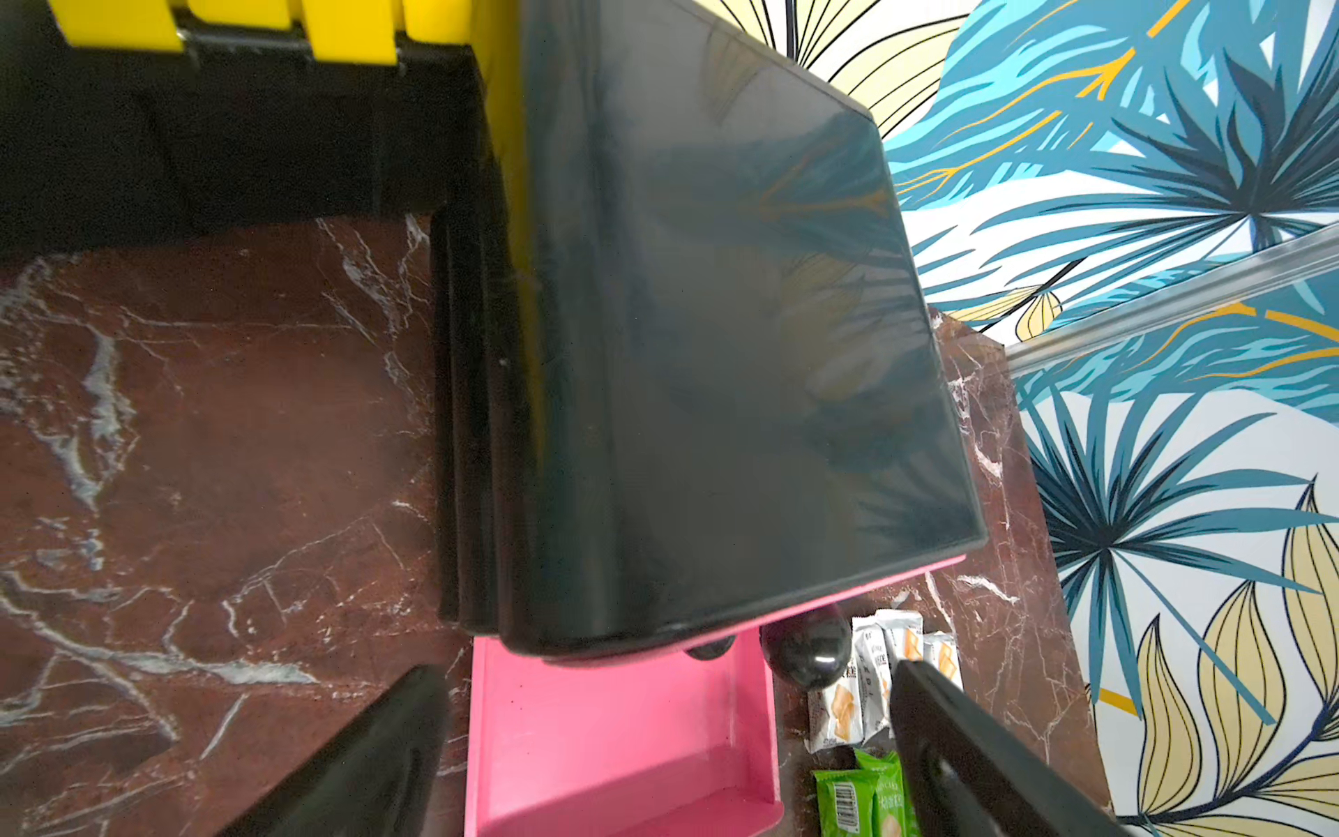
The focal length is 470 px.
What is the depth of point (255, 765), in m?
0.190
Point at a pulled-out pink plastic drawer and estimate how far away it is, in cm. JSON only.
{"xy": [639, 748], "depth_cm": 26.2}
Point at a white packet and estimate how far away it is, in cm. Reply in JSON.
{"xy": [867, 632], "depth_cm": 36.8}
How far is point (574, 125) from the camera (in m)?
0.140
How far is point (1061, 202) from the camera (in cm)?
47.3
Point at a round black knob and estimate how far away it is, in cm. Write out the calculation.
Position in the image: (806, 643)
Opposite edges: (768, 664), (851, 638)
Apparent size = √((851 - 768)² + (664 - 638)²) = 87 px
True size ≈ 2.9 cm
Distance = focal length × true size / apparent size = 470 × 2.9 / 87 = 15.7 cm
